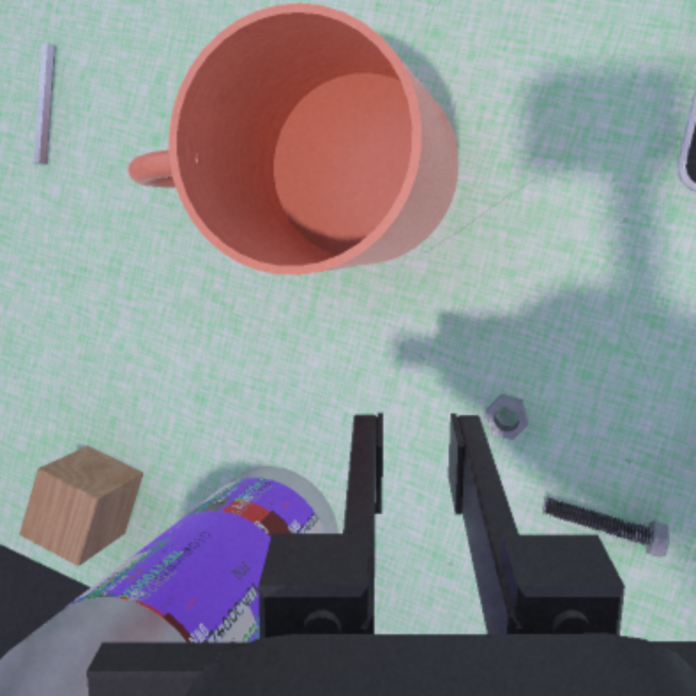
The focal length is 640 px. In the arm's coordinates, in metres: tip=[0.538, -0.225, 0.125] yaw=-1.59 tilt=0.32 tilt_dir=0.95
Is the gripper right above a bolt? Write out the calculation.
Bolt: at (612, 525)
Spot straight below the gripper: (473, 354)
Offset right in the image ≈ 0.059 m
Offset up in the image ≈ -0.066 m
Image right, in the arm's axes = (cos(yaw), sin(yaw)) = (cos(-1.59), sin(-1.59)) = (-0.019, -1.000)
Image up, in the arm's axes = (-sin(yaw), cos(yaw)) = (1.000, -0.019)
Move = offset right × image right + offset up × image up = 0.059 × (-0.019, -1.000) + (-0.066) × (1.000, -0.019) = (-0.067, -0.058) m
Goal = tip + move = (0.538, -0.225) + (-0.067, -0.058) = (0.471, -0.283) m
Length of the move = √((-0.067)² + (-0.058)²) = 0.089 m
Lined up (within 0.02 m)? 0.089 ≥ 0.02, so no
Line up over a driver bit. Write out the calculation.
Driver bit: at (45, 103)
Spot straight below the gripper: (473, 354)
Offset right in the image ≈ -0.219 m
Offset up in the image ≈ 0.117 m
Image right, in the arm's axes = (cos(yaw), sin(yaw)) = (cos(-1.59), sin(-1.59)) = (-0.019, -1.000)
Image up, in the arm's axes = (-sin(yaw), cos(yaw)) = (1.000, -0.019)
Move = offset right × image right + offset up × image up = -0.219 × (-0.019, -1.000) + 0.117 × (1.000, -0.019) = (0.121, 0.217) m
Goal = tip + move = (0.538, -0.225) + (0.121, 0.217) = (0.659, -0.008) m
Length of the move = √(0.121² + 0.217²) = 0.248 m
Already lined up (within 0.02 m)? 0.248 ≥ 0.02, so no
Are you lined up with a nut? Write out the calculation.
Nut: at (502, 428)
Spot straight below the gripper: (473, 354)
Offset right in the image ≈ 0.014 m
Offset up in the image ≈ -0.031 m
Image right, in the arm's axes = (cos(yaw), sin(yaw)) = (cos(-1.59), sin(-1.59)) = (-0.019, -1.000)
Image up, in the arm's axes = (-sin(yaw), cos(yaw)) = (1.000, -0.019)
Move = offset right × image right + offset up × image up = 0.014 × (-0.019, -1.000) + (-0.031) × (1.000, -0.019) = (-0.031, -0.013) m
Goal = tip + move = (0.538, -0.225) + (-0.031, -0.013) = (0.507, -0.238) m
Length of the move = √((-0.031)² + (-0.013)²) = 0.034 m
Lined up (within 0.02 m)? 0.034 ≥ 0.02, so no
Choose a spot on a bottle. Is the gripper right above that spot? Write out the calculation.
Bottle: at (147, 605)
Spot straight below the gripper: (473, 354)
Offset right in the image ≈ -0.085 m
Offset up in the image ≈ -0.061 m
Image right, in the arm's axes = (cos(yaw), sin(yaw)) = (cos(-1.59), sin(-1.59)) = (-0.019, -1.000)
Image up, in the arm's axes = (-sin(yaw), cos(yaw)) = (1.000, -0.019)
Move = offset right × image right + offset up × image up = -0.085 × (-0.019, -1.000) + (-0.061) × (1.000, -0.019) = (-0.059, 0.086) m
Goal = tip + move = (0.538, -0.225) + (-0.059, 0.086) = (0.479, -0.139) m
Length of the move = √((-0.059)² + 0.086²) = 0.104 m
Lined up (within 0.02 m)? 0.104 ≥ 0.02, so no
